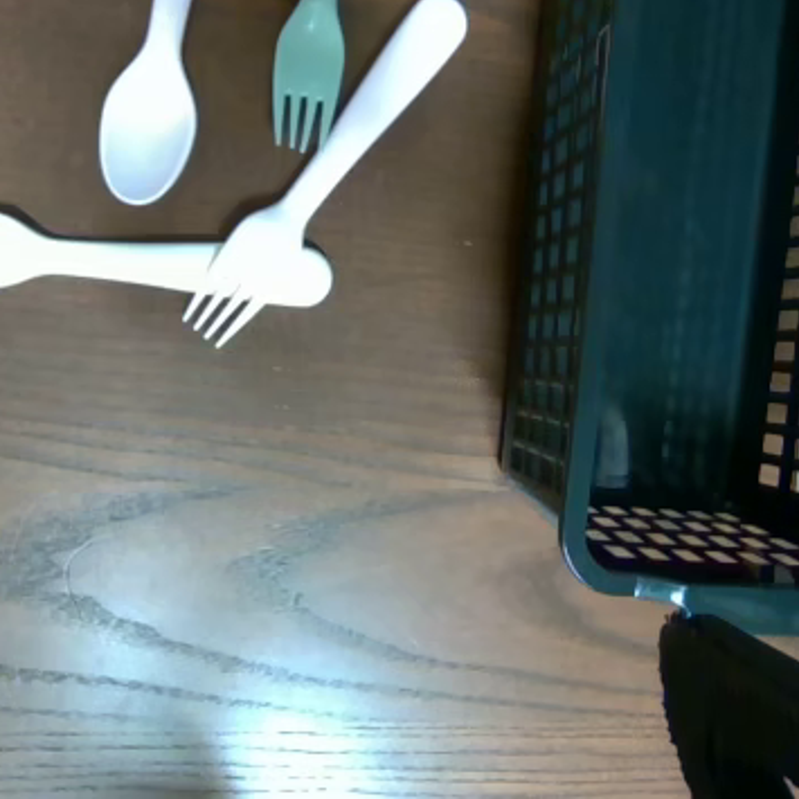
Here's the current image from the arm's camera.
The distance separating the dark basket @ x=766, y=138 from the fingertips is 310 mm.
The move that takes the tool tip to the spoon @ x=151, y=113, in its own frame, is 57 mm left, 48 mm up and 206 mm forward.
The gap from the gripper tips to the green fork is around 239 mm.
